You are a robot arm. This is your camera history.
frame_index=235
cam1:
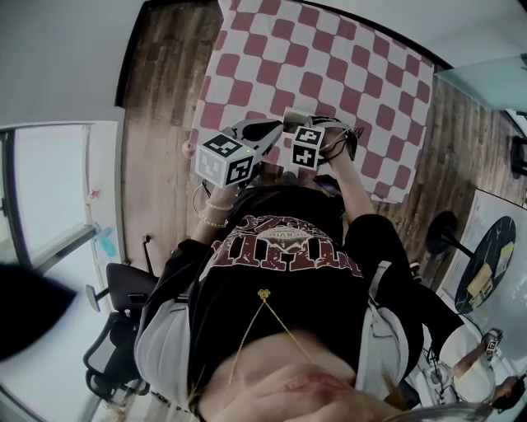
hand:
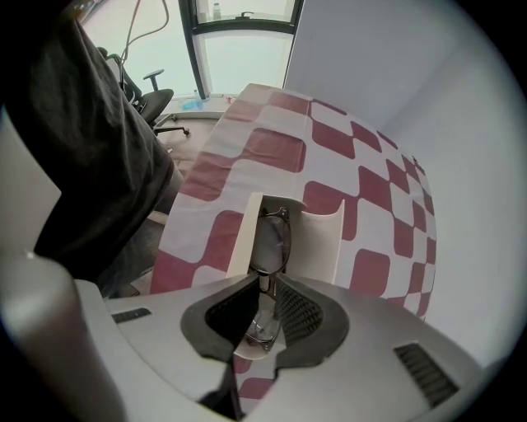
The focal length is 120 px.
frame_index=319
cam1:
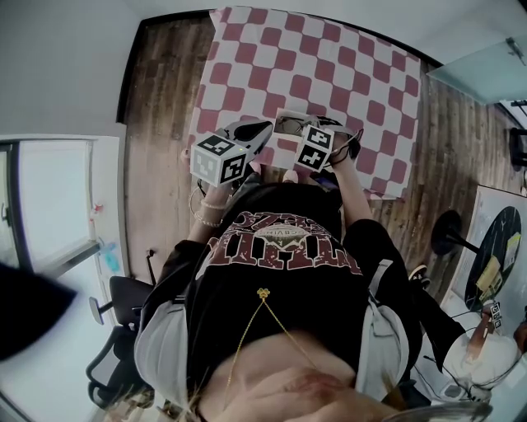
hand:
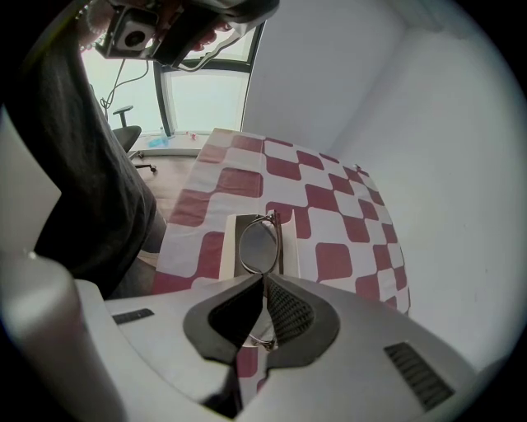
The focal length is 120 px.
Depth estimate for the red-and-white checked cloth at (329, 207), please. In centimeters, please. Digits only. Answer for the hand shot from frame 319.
26.1
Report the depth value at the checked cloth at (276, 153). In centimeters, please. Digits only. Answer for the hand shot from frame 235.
16.4
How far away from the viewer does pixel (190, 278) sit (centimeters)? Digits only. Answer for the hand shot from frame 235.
11.6
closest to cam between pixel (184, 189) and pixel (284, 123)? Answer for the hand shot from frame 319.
pixel (184, 189)
